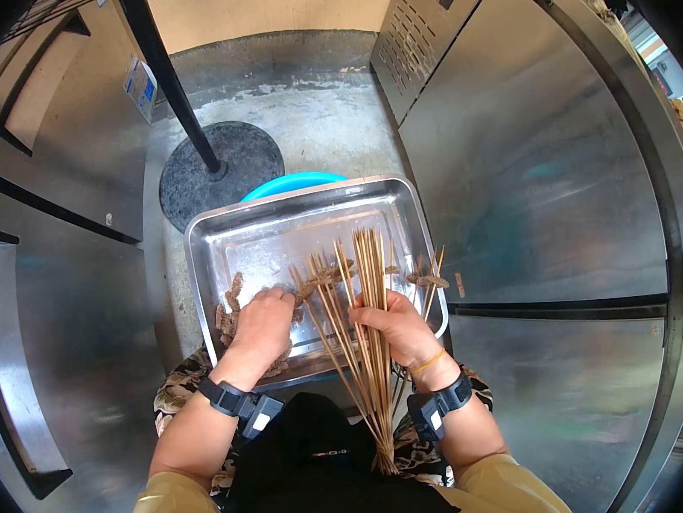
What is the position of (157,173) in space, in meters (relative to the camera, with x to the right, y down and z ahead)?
(-0.622, -0.287, 0.700)

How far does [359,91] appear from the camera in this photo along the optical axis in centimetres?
92.5

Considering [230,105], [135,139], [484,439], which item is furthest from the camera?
[230,105]

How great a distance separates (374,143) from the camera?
2.946 feet

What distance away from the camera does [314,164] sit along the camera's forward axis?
0.826 meters

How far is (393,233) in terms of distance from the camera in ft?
1.528

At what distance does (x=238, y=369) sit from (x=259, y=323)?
0.067 metres

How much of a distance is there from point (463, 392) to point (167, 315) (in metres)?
0.773

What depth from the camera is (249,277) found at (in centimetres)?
41.2

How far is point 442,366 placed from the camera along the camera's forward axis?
269mm

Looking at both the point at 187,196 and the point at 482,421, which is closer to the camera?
the point at 482,421

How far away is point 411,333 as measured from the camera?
0.917 ft

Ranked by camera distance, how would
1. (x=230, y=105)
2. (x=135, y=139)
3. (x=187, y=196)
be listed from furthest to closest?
1. (x=230, y=105)
2. (x=187, y=196)
3. (x=135, y=139)

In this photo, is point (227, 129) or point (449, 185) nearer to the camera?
point (449, 185)

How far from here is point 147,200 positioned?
0.680 meters

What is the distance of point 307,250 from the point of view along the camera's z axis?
42.9 cm

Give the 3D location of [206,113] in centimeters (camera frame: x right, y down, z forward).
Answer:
(-49.2, -53.0, 77.2)

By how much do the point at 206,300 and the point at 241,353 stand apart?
0.450 feet

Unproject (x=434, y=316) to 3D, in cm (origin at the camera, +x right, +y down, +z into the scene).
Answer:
(16.3, 10.4, 43.0)

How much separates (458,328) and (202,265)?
0.664m

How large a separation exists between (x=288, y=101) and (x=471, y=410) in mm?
1038

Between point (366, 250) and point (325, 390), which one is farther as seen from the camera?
point (325, 390)

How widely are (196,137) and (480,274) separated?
737 mm
